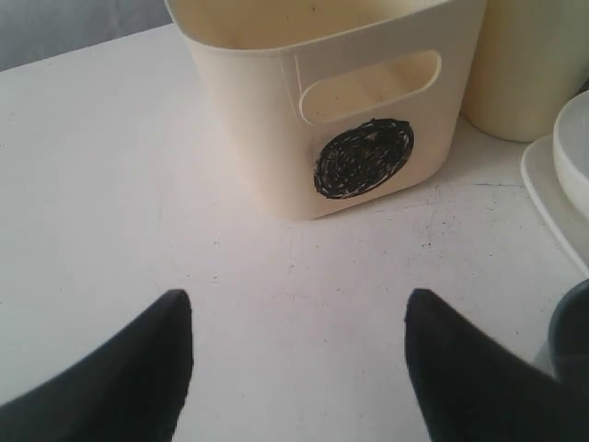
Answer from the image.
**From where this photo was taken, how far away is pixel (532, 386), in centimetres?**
7.4 cm

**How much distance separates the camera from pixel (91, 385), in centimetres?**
7.4 cm

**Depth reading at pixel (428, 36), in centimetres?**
23.0 cm

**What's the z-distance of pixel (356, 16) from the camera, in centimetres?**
43.5 cm

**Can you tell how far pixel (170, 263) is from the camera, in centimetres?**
31.8 cm

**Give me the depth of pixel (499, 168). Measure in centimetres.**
33.6 cm

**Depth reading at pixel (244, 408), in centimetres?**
24.5 cm

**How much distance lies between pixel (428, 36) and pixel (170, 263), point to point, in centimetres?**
21.9 cm

